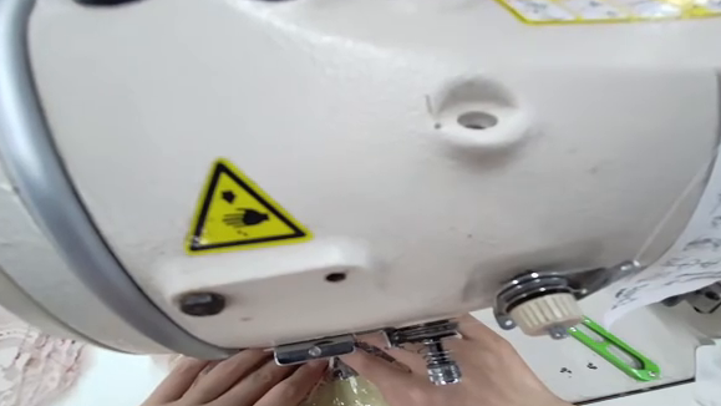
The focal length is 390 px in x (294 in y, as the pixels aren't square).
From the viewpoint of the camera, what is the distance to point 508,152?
7.3 centimetres

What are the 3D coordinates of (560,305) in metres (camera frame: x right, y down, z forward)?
(0.044, 0.029, 0.080)

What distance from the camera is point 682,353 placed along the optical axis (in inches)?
9.24

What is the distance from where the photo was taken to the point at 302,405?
22.3 cm

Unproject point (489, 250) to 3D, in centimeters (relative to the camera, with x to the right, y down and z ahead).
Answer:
(2.7, 1.3, 8.1)

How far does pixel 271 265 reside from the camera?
71 mm

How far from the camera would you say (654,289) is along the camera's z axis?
12.1 cm

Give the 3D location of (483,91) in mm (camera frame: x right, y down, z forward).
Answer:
(21, -24, 76)

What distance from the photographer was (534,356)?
0.797ft

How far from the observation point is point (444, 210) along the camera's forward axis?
7.6 centimetres

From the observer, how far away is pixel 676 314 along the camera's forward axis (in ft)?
0.85

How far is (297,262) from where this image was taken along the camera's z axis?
2.83 inches
